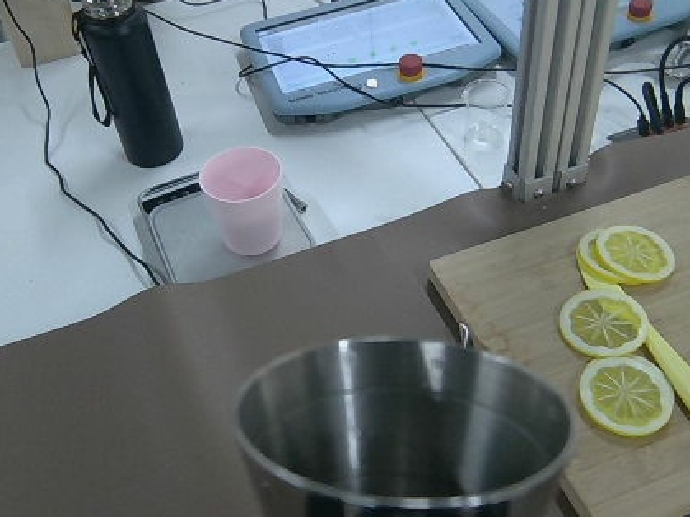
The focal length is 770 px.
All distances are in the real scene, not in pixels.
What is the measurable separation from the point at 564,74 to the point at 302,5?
2.088 ft

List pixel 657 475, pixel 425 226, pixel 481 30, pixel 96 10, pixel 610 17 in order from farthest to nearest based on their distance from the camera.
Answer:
pixel 481 30, pixel 96 10, pixel 425 226, pixel 610 17, pixel 657 475

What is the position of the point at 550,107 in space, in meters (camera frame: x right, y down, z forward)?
(0.160, -0.118, 0.599)

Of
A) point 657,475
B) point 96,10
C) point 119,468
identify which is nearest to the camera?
point 657,475

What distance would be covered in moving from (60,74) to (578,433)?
857 millimetres

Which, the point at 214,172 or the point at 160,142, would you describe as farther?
the point at 160,142

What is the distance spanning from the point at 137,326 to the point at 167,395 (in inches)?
2.73

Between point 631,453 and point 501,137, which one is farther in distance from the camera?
point 501,137

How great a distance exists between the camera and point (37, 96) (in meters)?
1.016

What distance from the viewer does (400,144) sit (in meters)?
0.896

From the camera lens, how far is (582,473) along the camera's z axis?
0.476 metres

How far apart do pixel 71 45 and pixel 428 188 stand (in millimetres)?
573

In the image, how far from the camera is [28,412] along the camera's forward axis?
552 millimetres

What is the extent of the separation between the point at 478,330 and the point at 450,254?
0.250 feet

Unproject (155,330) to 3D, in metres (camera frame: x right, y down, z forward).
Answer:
(-0.146, 0.055, 0.590)

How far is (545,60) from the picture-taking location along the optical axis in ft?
1.859

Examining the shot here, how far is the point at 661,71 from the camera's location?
82.6 centimetres

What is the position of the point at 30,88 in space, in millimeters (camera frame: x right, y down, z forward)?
(-429, -233, 1030)

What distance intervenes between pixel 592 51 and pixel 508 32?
1.420 ft

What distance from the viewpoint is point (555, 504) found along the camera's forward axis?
0.480 metres

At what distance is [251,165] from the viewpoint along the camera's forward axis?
696 mm

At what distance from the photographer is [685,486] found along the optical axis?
46.7cm

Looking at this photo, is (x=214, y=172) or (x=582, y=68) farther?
(x=214, y=172)
